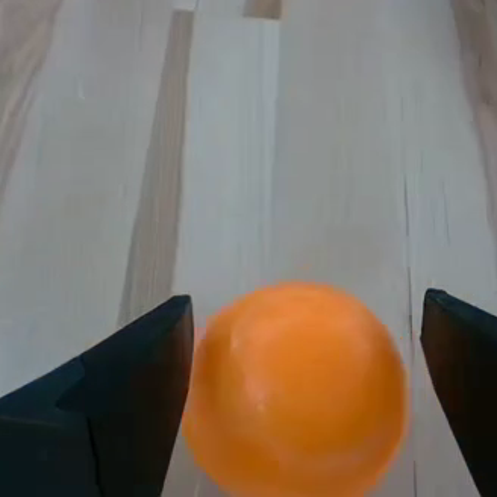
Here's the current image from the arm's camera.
the round orange toy fruit offset above or below gripper aim (wrist camera) (mm; use signs: + is up):
-14
